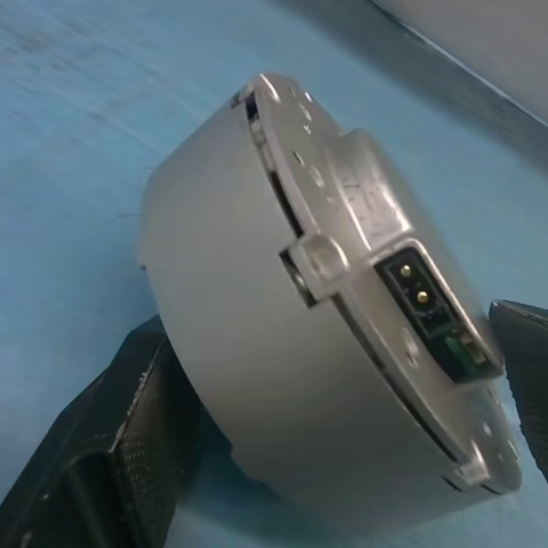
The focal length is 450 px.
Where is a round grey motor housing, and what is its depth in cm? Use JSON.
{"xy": [327, 328], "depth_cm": 6.4}
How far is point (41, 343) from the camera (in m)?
0.10
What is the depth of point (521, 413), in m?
0.09
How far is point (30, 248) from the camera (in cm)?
10.8
